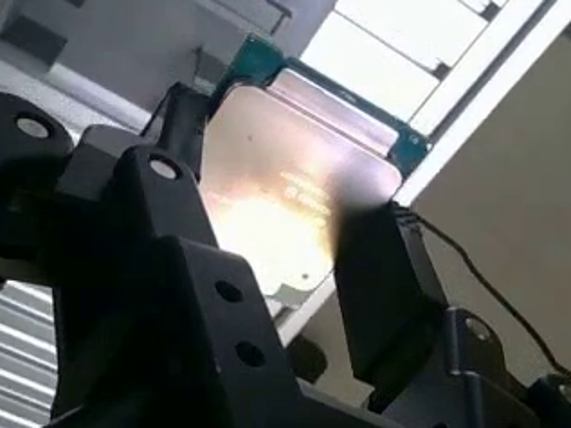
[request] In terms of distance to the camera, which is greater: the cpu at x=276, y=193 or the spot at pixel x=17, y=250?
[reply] The cpu at x=276, y=193.
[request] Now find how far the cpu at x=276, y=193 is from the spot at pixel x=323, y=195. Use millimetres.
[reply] About 10 millimetres.
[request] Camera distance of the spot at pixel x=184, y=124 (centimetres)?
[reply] About 13.0 centimetres.
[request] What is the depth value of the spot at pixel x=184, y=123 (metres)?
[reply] About 0.130 metres.
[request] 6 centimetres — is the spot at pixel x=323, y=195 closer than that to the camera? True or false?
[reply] False.
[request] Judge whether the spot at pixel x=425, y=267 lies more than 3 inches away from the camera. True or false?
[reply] True.
